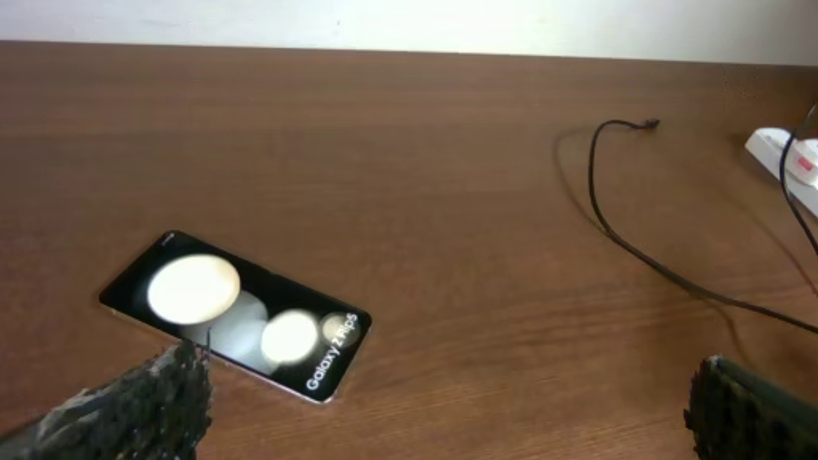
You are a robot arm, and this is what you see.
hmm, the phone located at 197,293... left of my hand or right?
left
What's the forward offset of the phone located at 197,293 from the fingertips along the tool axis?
roughly 21.5 centimeters
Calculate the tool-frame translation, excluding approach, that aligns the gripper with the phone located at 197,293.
17.7 centimeters to the left, 13.9 centimeters down
